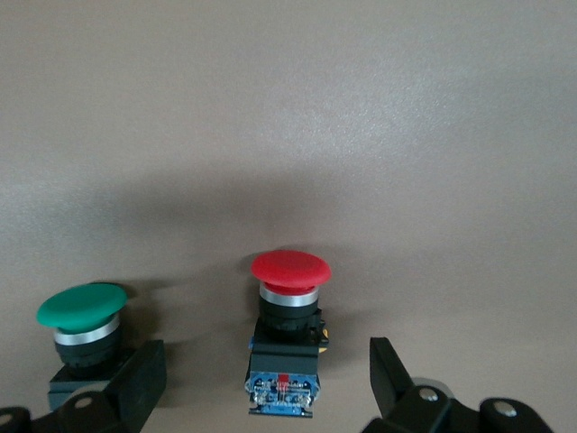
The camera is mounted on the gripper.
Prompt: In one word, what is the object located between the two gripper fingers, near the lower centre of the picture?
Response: Button

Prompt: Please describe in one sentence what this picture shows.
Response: A red and a green mushroom-head push button stand on a plain, light-coloured surface, with black gripper fingers visible at the lower edge of the view.

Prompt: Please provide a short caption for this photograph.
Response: Two push buttons near a robotic gripper

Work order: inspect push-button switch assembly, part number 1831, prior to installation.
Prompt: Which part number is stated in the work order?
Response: The stated part number is 1831.

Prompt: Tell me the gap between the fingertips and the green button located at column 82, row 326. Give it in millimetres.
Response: About 89 mm from the green button located at column 82, row 326.

